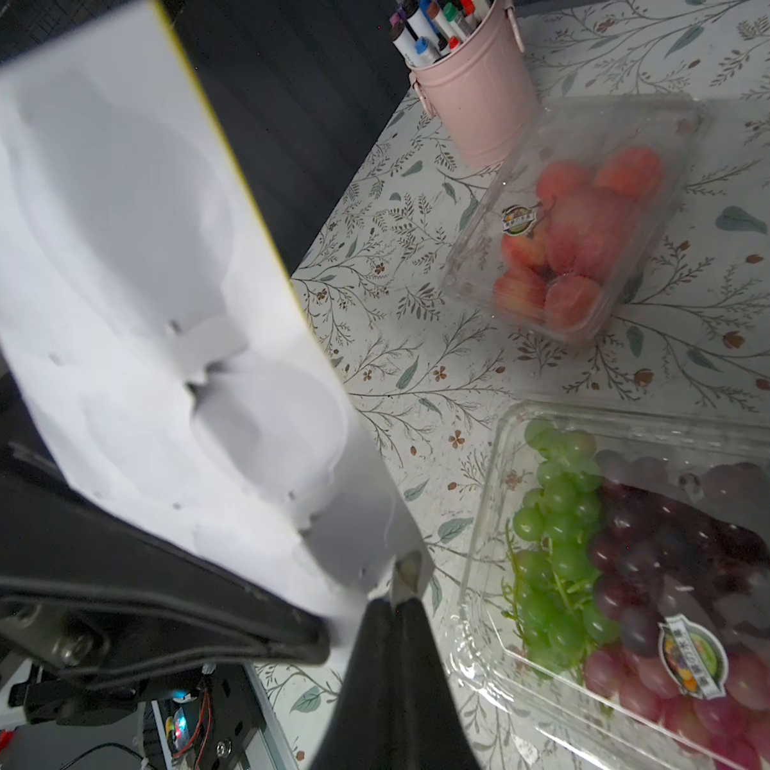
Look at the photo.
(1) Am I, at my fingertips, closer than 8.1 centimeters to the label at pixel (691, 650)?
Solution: No.
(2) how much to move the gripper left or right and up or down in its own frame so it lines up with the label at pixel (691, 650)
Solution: 10.5 centimeters right; 6.5 centimeters down.
